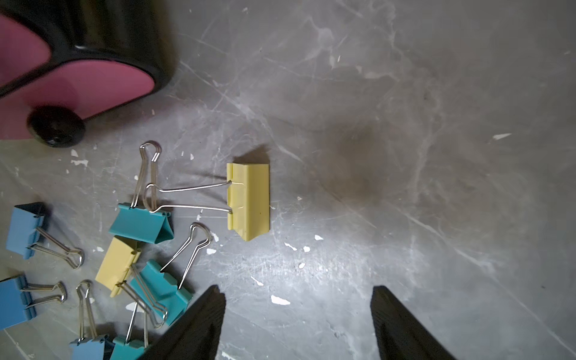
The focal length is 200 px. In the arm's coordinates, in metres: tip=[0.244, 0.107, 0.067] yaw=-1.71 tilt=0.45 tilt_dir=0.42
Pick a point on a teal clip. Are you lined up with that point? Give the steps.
Teal clip: at (141, 225)
Spot straight below the gripper: (315, 244)
Gap right in the picture ~ -0.151 m
Gap up in the picture ~ 0.006 m
Picture right, in the arm's axes = (cos(yaw), sin(yaw)) = (cos(-1.71), sin(-1.71)) = (-0.139, -0.990)
Picture up, in the arm's axes = (-sin(yaw), cos(yaw)) = (0.990, -0.139)
Move = gap right * picture right + gap up * picture up = -0.151 * (-0.139, -0.990) + 0.006 * (0.990, -0.139) = (0.027, 0.149) m
Goal = tip + move = (0.244, 0.107) + (0.027, 0.149) = (0.271, 0.256) m
Length of the move = sqrt(0.027**2 + 0.149**2) = 0.151 m
Lined up (within 0.02 m)? 0.151 >= 0.02, so no
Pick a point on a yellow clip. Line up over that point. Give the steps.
Yellow clip: at (123, 254)
Spot straight below the gripper: (315, 244)
Gap right in the picture ~ -0.171 m
Gap up in the picture ~ -0.019 m
Picture right, in the arm's axes = (cos(yaw), sin(yaw)) = (cos(-1.71), sin(-1.71)) = (-0.139, -0.990)
Picture up, in the arm's axes = (-sin(yaw), cos(yaw)) = (0.990, -0.139)
Move = gap right * picture right + gap up * picture up = -0.171 * (-0.139, -0.990) + (-0.019) * (0.990, -0.139) = (0.005, 0.172) m
Goal = tip + move = (0.244, 0.107) + (0.005, 0.172) = (0.249, 0.279) m
Length of the move = sqrt(0.005**2 + 0.172**2) = 0.172 m
Lined up before the move (within 0.02 m)? 0.172 >= 0.02, so no
